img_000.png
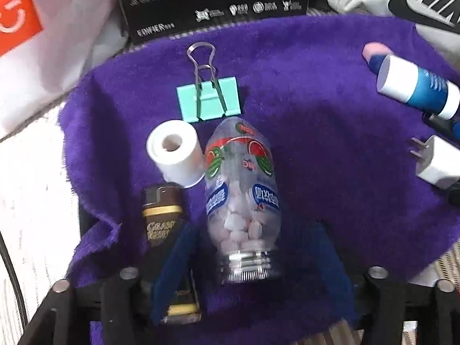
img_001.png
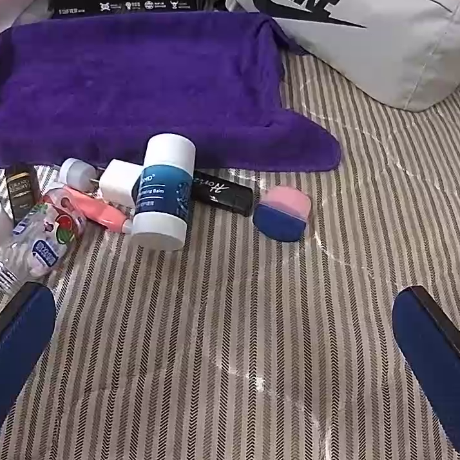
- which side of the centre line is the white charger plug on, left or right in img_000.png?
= right
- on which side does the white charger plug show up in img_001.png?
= left
